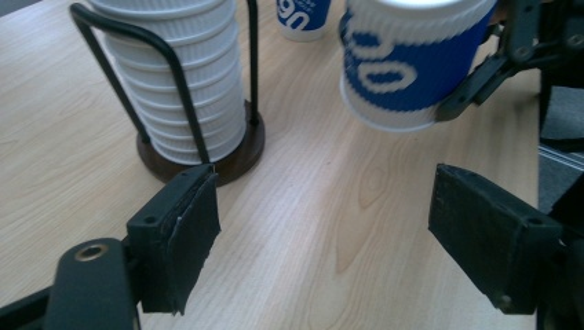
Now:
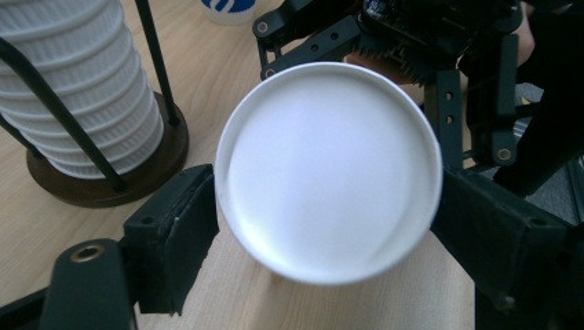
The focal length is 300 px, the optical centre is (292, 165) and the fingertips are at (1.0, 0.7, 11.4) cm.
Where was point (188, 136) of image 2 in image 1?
[264, 136]
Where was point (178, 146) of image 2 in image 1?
[257, 143]
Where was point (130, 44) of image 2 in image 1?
[238, 54]
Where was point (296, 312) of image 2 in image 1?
[358, 300]
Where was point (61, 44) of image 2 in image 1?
[199, 50]
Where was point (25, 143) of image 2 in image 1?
[139, 128]
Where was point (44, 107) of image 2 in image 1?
[177, 99]
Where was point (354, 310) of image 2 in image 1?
[412, 307]
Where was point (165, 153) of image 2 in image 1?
[246, 148]
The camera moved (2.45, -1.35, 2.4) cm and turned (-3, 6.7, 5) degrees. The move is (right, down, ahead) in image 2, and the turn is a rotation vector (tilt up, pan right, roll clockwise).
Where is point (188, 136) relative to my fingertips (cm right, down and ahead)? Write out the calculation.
Match in image 1: (264, 136)
Lens distortion: small
Corrected for the turn = (264, 136) rotated by (3, -6.7, -5) degrees = (225, 124)
Disparity in x = 225 − 188 = 37 px
Pixels from centre = 225 − 292 = -67 px
Depth = (focal length × move right − pixels from centre × move ahead) ÷ disparity = (300 × 2.45 − (-67) × 2.4) ÷ 37 = (735 − (-160.8)) ÷ 37 = 895.8 ÷ 37 = 24.2 cm
Right of the camera = (x − centre x) × depth ÷ focal length = (188 − 292) × 24.2 ÷ 300 = -8.4 cm
Down from the camera = (y − centre y) × depth ÷ focal length = (136 − 165) × 24.2 ÷ 300 = -2.3 cm
Offset = (right, down, depth) − fingertips = (-8.4, -2.3, 24.2) − (1.0, 0.7, 11.4) = (-9.4, -3.0, 12.8) cm
Between the fingers? no
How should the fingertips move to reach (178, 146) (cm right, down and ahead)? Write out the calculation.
Match in image 1: (257, 143)
Lens distortion: small
Corrected for the turn = (257, 143) rotated by (3, -6.7, -5) degrees = (218, 131)
Disparity in x = 218 − 178 = 40 px
Pixels from centre = 218 − 292 = -74 px
Depth = (focal length × move right − pixels from centre × move ahead) ÷ disparity = (300 × 2.45 − (-74) × 2.4) ÷ 40 = (735 − (-177.6)) ÷ 40 = 912.6 ÷ 40 = 22.8 cm
Right of the camera = (x − centre x) × depth ÷ focal length = (178 − 292) × 22.8 ÷ 300 = -8.7 cm
Down from the camera = (y − centre y) × depth ÷ focal length = (146 − 165) × 22.8 ÷ 300 = -1.4 cm
Offset = (right, down, depth) − fingertips = (-8.7, -1.4, 22.8) − (1.0, 0.7, 11.4) = (-9.7, -2.1, 11.4) cm
Between the fingers? no
